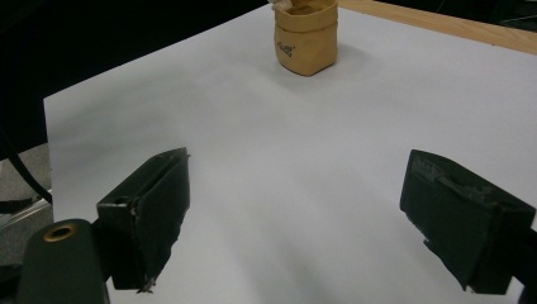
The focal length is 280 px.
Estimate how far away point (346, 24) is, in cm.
43.4
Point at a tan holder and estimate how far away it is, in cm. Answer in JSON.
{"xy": [304, 32], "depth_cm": 31.0}
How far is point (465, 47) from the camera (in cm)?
33.4
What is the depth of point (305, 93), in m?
0.325
